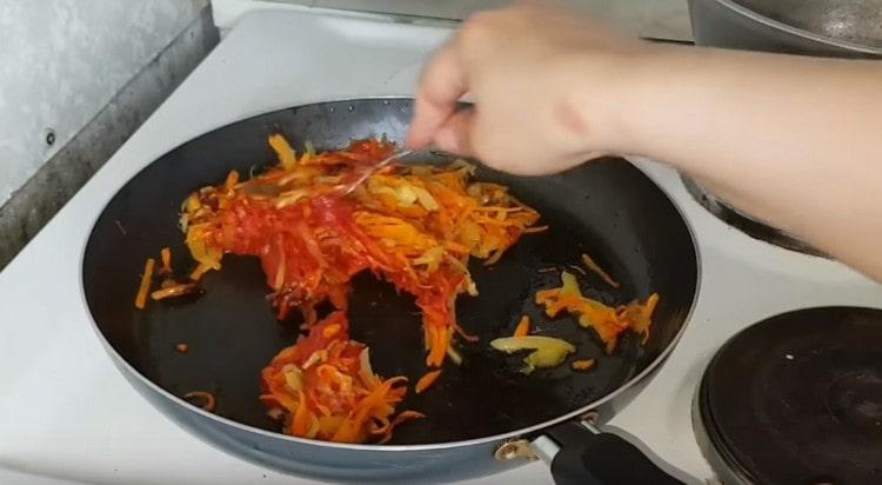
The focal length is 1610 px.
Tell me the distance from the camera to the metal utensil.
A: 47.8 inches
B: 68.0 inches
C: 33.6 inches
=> C
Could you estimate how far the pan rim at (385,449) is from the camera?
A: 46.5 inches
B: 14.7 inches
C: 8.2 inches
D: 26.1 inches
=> D
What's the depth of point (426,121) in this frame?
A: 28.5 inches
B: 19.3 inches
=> A
